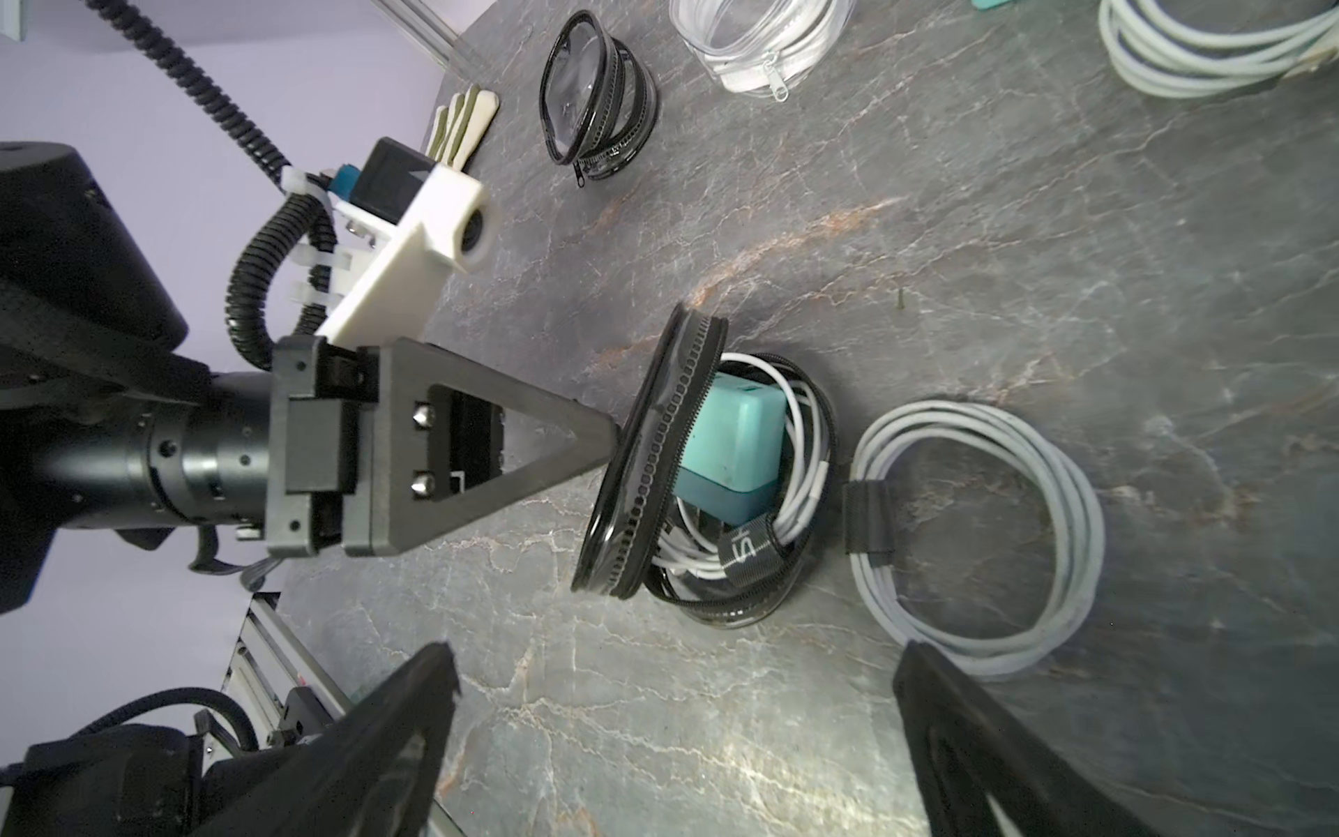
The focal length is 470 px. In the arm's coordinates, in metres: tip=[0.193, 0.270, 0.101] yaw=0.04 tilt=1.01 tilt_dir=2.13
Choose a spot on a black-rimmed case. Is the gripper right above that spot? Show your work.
Black-rimmed case: pixel (694, 579)
Spot straight below the gripper: (838, 646)
Error right in the picture ≈ -0.051 m
Error up in the picture ≈ 0.020 m
Picture right, in the arm's axes = (cos(yaw), sin(yaw)) = (cos(0.04), sin(0.04)) = (0.999, 0.040)
Picture up, in the arm's axes = (-sin(yaw), cos(yaw)) = (-0.040, 0.999)
Move = error right × picture right + error up × picture up = -0.051 × (0.999, 0.040) + 0.020 × (-0.040, 0.999) = (-0.052, 0.018) m
Goal = tip + move = (0.193, 0.270) + (-0.052, 0.018) = (0.141, 0.288) m
Distance to move = √((-0.052)² + 0.018²) = 0.055 m
Lined up (within 0.02 m)? 0.055 ≥ 0.02, so no
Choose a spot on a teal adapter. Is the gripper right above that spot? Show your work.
Teal adapter: pixel (731, 449)
Spot straight below the gripper: (838, 646)
Error right in the picture ≈ -0.017 m
Error up in the picture ≈ 0.059 m
Picture right, in the arm's axes = (cos(yaw), sin(yaw)) = (cos(0.04), sin(0.04)) = (0.999, 0.040)
Picture up, in the arm's axes = (-sin(yaw), cos(yaw)) = (-0.040, 0.999)
Move = error right × picture right + error up × picture up = -0.017 × (0.999, 0.040) + 0.059 × (-0.040, 0.999) = (-0.019, 0.058) m
Goal = tip + move = (0.193, 0.270) + (-0.019, 0.058) = (0.174, 0.328) m
Distance to move = √((-0.019)² + 0.058²) = 0.061 m
Lined up (within 0.02 m)? 0.061 ≥ 0.02, so no
